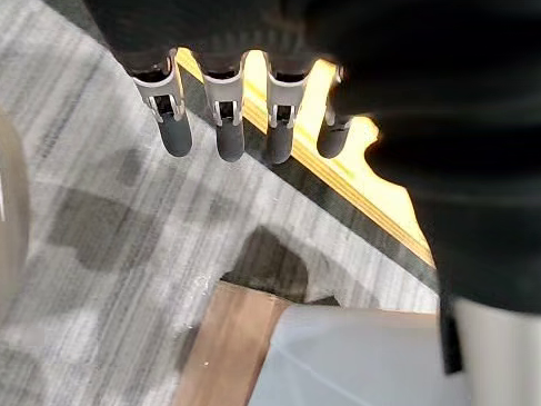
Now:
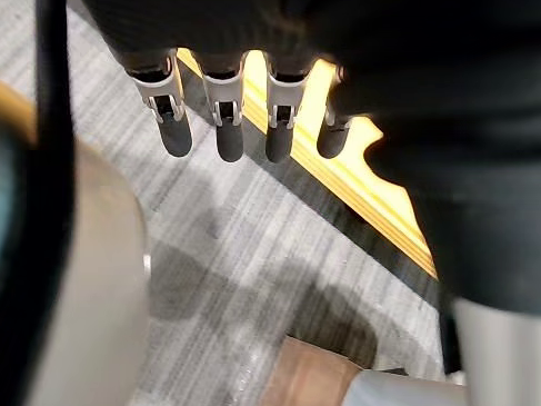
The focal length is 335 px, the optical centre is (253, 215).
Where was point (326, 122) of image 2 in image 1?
on the gripper
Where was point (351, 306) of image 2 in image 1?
[282, 242]
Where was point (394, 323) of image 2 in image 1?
[324, 254]
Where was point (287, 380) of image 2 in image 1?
[219, 323]
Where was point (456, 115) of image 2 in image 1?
on the gripper
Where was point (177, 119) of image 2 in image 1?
on the gripper
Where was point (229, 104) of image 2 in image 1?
on the gripper
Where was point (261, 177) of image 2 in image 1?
hidden
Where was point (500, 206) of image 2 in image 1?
on the gripper
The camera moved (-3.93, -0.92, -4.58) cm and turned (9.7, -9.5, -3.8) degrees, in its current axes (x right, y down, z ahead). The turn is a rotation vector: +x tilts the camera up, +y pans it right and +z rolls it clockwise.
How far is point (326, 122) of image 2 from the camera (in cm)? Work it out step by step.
In image 1: it moves with the camera, so can't triangulate
Depth by eye ≈ 13.9 cm
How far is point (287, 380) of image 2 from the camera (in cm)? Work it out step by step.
In image 1: (219, 323)
Lens distortion: small
Corrected for the turn = (219, 323) rotated by (-9.7, 9.5, 3.8) degrees = (265, 388)
Shift in x = 265 - 287 = -22 px
Pixels from centre = 265 - 253 = 12 px
Depth = (focal length × move right - pixels from centre × move ahead) / shift = (335 × (-3.93) - 12 × (-4.58)) / (-22) = (-1316.55 - (-54.96)) / (-22) = -1261.59 / (-22) = 57.3 cm
